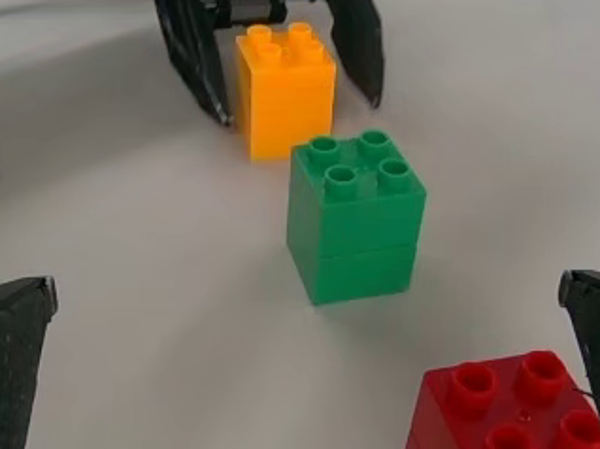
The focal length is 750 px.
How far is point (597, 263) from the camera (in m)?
0.25
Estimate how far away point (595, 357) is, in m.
0.10
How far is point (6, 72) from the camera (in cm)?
33.4
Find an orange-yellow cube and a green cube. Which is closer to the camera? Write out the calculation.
Orange-yellow cube: at (285, 68), depth ≈ 26.3 cm
Green cube: at (357, 200), depth ≈ 20.4 cm
Depths: 20.4 < 26.3
Answer: green cube
